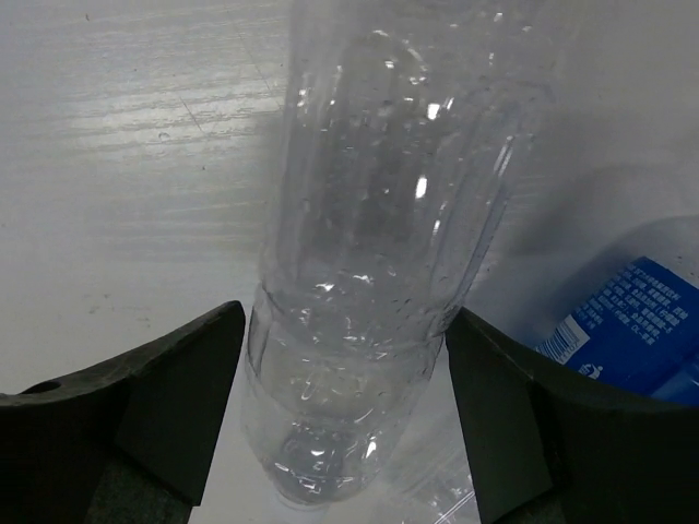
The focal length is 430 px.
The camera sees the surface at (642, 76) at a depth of 14 centimeters.
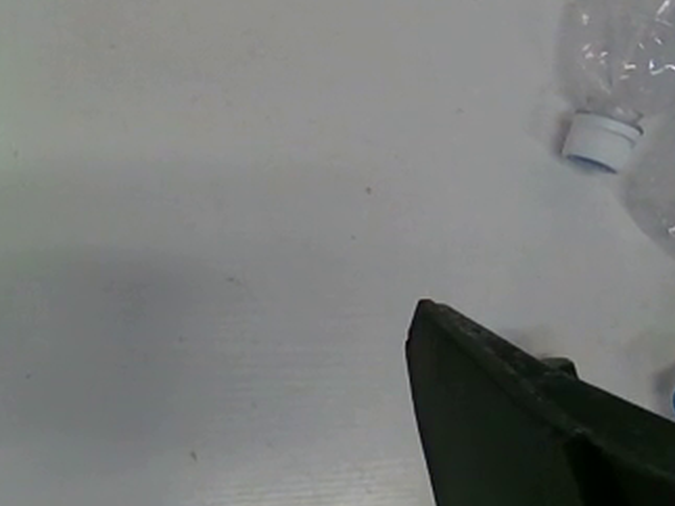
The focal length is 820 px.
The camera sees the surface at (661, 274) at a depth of 47 centimeters.
